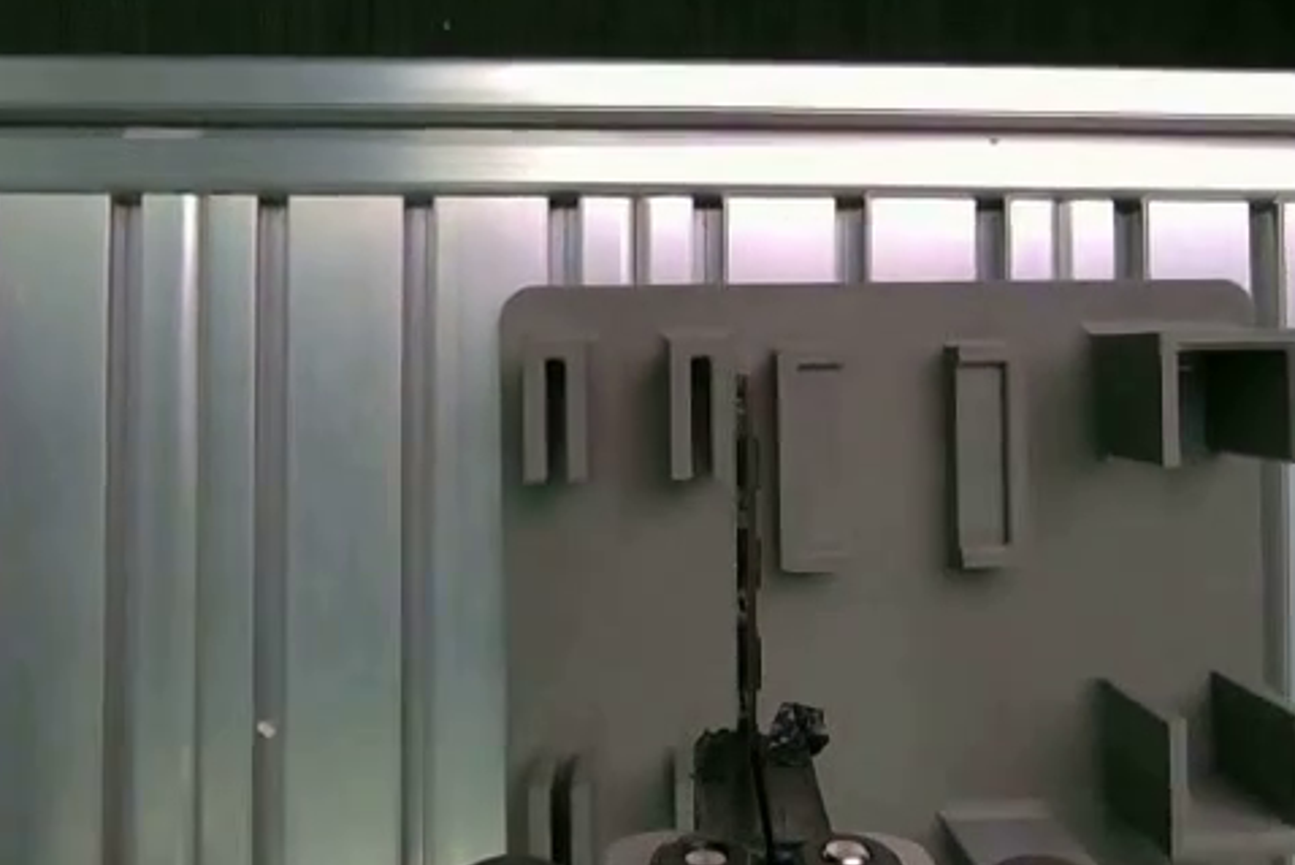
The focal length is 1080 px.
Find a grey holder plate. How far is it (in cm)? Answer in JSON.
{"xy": [1020, 535], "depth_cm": 27.8}
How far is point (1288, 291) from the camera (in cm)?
30.2
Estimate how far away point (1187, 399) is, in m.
0.293
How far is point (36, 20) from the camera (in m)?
1.084
